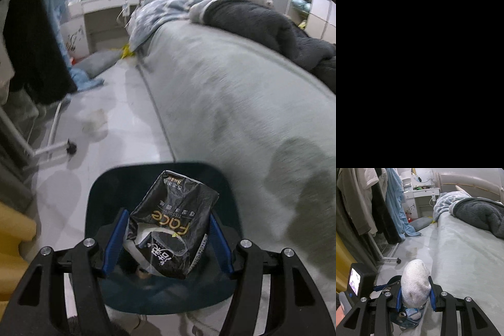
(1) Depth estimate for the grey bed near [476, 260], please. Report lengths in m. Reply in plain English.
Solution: The depth is 0.198 metres.
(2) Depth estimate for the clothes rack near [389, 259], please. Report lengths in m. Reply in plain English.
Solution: The depth is 0.842 metres.
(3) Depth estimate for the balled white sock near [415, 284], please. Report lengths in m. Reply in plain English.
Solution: The depth is 0.087 metres.
